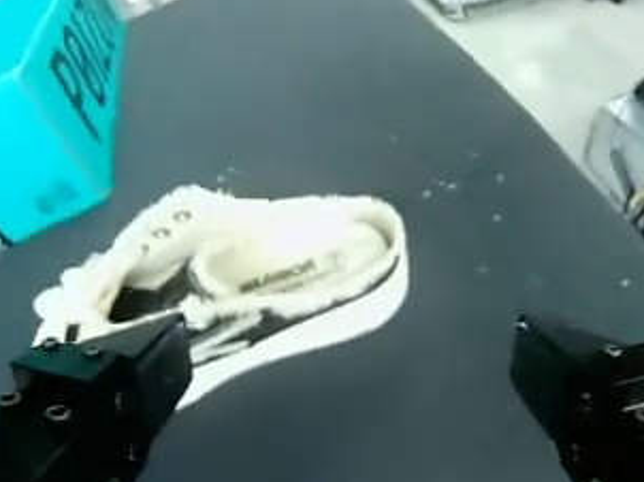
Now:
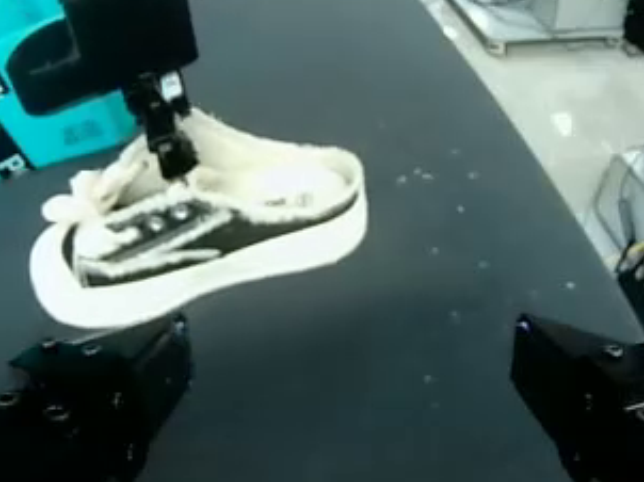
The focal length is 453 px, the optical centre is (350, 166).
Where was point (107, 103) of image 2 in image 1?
[78, 160]
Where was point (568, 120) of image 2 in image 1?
[539, 75]
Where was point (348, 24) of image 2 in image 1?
[320, 23]
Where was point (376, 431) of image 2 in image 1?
[467, 480]
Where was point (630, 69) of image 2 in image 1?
[591, 14]
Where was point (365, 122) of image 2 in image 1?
[370, 135]
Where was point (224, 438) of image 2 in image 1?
out of view
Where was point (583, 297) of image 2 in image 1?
[639, 291]
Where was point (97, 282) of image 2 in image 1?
hidden
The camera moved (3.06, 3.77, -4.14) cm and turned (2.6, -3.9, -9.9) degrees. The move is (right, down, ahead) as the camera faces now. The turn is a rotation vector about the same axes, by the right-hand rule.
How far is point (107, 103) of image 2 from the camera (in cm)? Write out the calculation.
In image 1: (78, 160)
Lens distortion: too large to triangulate
Depth ≈ 40.0 cm
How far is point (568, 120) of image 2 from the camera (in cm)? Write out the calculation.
In image 1: (539, 75)
Lens distortion: too large to triangulate
Depth ≈ 152.2 cm
